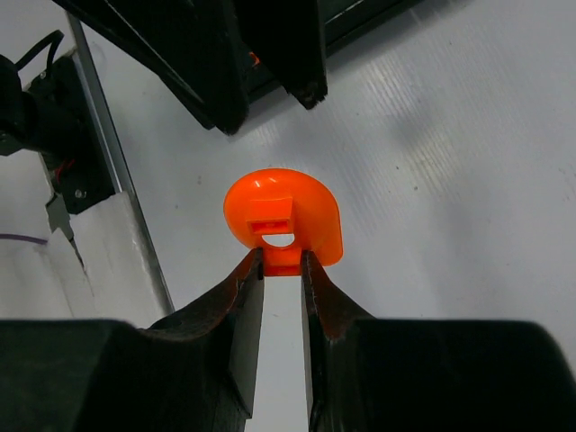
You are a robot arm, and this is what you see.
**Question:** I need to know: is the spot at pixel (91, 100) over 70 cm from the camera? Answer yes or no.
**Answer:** no

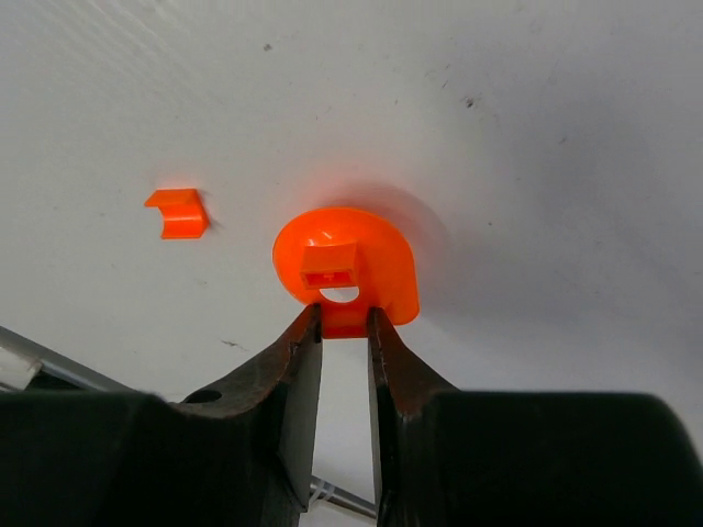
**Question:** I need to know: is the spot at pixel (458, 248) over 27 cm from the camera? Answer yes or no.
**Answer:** no

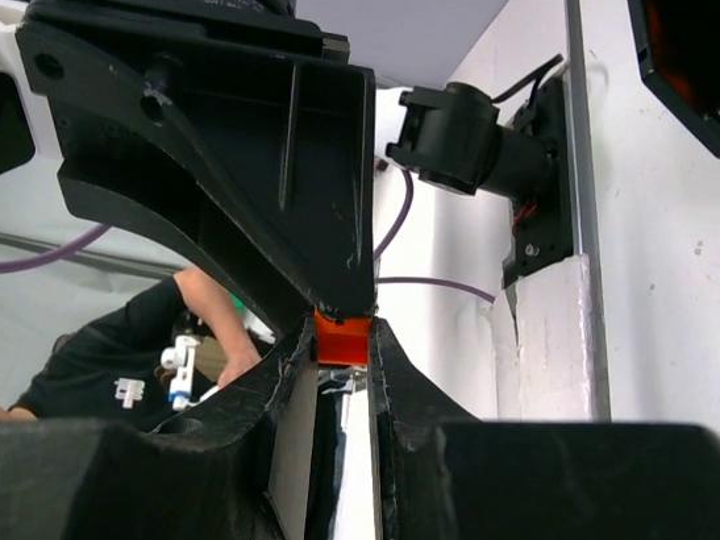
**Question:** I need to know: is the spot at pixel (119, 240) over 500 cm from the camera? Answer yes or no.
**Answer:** no

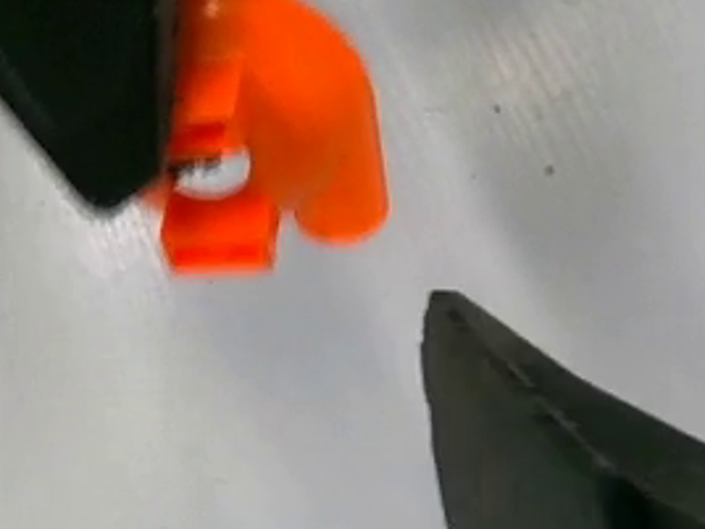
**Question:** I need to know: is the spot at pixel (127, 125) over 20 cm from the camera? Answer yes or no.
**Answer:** no

